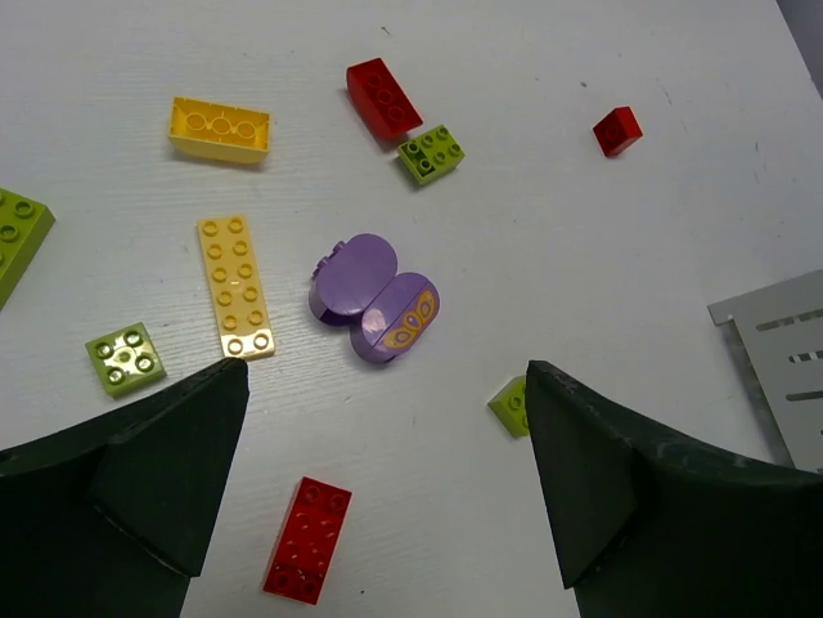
> Which is closer to the gripper's fingertips, the small red lego near <313, 527> or the small green brick near <430, 155>?
The small red lego
> Estimate the distance from the camera to the purple lego near <390, 309>.
Approximately 331 mm
